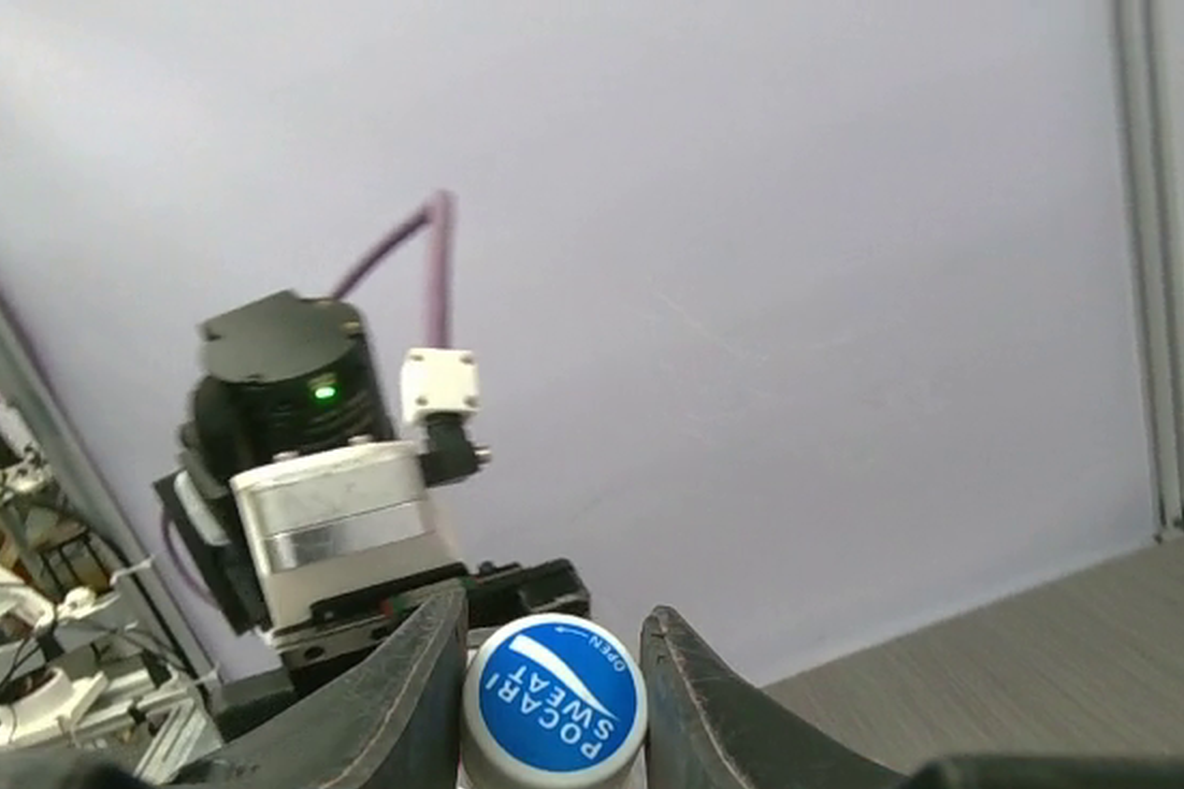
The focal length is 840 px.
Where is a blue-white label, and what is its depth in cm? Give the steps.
Location: (557, 686)
Opposite edges: (480, 696), (637, 696)
Size in the image = 637 - 480 = 157 px
True size ≈ 2.4 cm
Distance = focal length · true size / size in the image = 840 · 2.4 / 157 = 12.8 cm
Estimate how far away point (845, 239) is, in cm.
77.4
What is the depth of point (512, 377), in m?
0.792
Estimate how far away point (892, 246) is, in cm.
77.9
